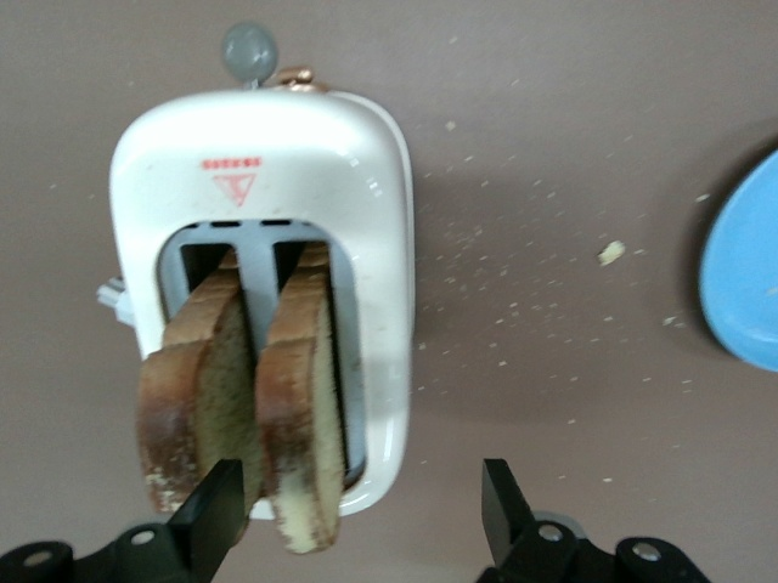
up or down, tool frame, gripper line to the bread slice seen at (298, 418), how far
0.9 inches up
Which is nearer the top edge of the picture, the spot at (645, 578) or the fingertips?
the fingertips
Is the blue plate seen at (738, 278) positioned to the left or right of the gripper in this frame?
right
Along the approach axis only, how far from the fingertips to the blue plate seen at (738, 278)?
8.0 inches
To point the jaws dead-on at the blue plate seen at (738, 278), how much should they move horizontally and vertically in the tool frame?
10.9 inches right, then 2.3 inches up
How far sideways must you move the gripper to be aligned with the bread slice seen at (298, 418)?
0.8 inches left
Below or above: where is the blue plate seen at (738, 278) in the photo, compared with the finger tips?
above
